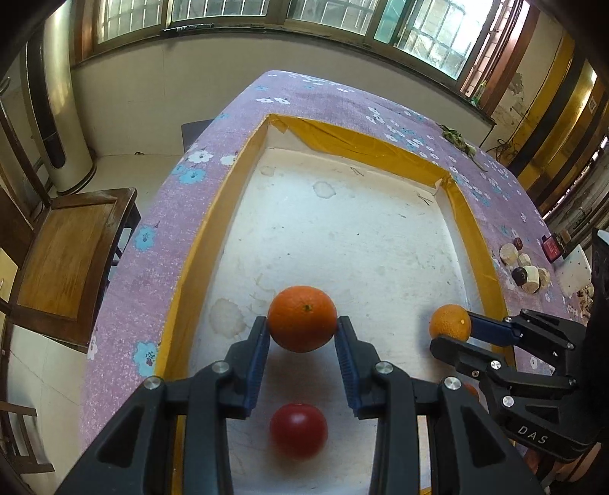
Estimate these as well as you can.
Seen from the camera, the white tray at pixel x=342, y=213 lies at a depth of 20.1 centimetres.
From where the picture was taken, point x=489, y=338 is about 12.2 centimetres away.
The camera sees point x=208, y=82 at a depth of 88.4 centimetres.
Between point x=463, y=350 and point x=194, y=208, the greater distance from the camera belongs to point x=194, y=208.
Judging by eye, the round orange fruit at pixel x=302, y=318 is 10.3 centimetres from the camera.
Seen from the camera, point x=152, y=92 lies at a depth of 86.8 centimetres.
Depth comparison of point x=446, y=150 and point x=264, y=329: the farther is point x=446, y=150.
The Euclidean distance from the white tray at pixel x=342, y=213 to the round orange fruit at pixel x=302, y=318 measures 12.5 centimetres.
